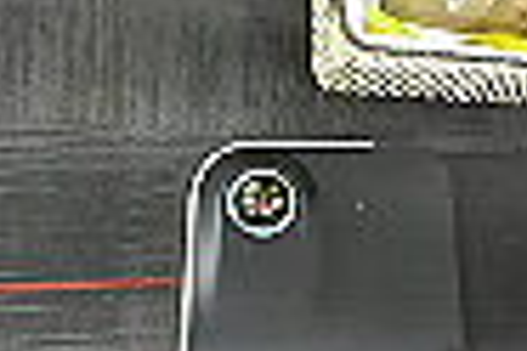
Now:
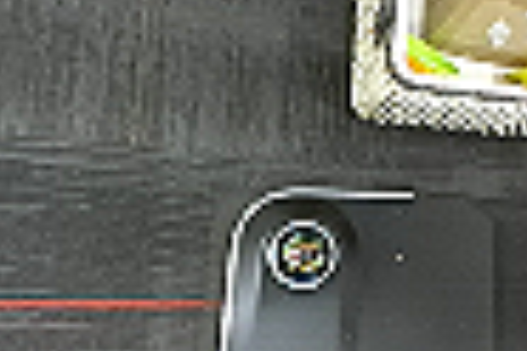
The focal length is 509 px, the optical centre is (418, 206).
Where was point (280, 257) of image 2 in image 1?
[239, 204]
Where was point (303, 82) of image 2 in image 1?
[263, 56]
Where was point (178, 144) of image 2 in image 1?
[140, 122]
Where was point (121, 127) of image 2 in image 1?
[81, 107]
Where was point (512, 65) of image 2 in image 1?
[471, 31]
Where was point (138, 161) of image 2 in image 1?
[101, 140]
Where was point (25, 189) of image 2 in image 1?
out of view
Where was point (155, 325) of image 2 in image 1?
[127, 303]
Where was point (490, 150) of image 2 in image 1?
[455, 116]
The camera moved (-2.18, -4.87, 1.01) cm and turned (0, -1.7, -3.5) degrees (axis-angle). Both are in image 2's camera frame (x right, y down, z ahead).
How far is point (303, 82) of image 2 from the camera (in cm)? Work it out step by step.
Match in image 1: (263, 56)
Lens distortion: small
Without the rotation = (263, 56) rotated by (0, 1.7, 3.5) degrees = (289, 49)
Parallax in y = 49 - 82 = -33 px
Pixels from centre = 49 - 206 = -157 px
Depth = (focal length × move down - pixels from centre × move ahead) / parallax = (509 × (-4.87) - (-157) × 1.01) / (-33) = (-2478.83 - (-158.57)) / (-33) = -2320.26 / (-33) = 70.3 cm
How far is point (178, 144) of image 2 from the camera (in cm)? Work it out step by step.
Match in image 1: (140, 122)
Lens distortion: small
Without the rotation = (140, 122) rotated by (0, 1.7, 3.5) degrees = (165, 107)
Parallax in y = 107 - 144 = -37 px
Pixels from centre = 107 - 206 = -99 px
Depth = (focal length × move down - pixels from centre × move ahead) / parallax = (509 × (-4.87) - (-99) × 1.01) / (-37) = (-2478.83 - (-99.99)) / (-37) = -2378.84 / (-37) = 64.3 cm
